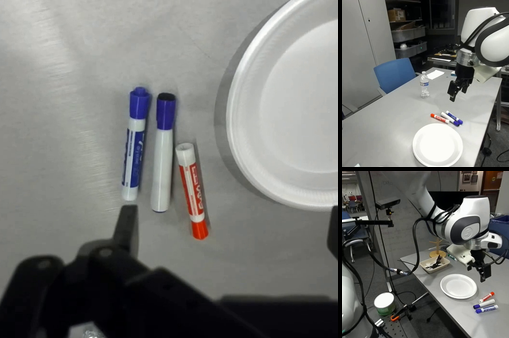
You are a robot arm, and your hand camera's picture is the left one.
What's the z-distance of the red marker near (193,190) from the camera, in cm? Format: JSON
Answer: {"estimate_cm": 37.4}
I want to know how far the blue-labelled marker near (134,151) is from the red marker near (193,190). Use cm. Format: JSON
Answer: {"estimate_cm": 7.6}
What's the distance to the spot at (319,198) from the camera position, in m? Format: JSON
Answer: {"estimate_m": 0.379}
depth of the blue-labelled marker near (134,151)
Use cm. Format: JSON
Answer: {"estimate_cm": 35.2}
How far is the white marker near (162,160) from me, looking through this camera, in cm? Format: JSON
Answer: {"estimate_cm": 36.7}
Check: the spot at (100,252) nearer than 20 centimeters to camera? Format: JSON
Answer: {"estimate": true}
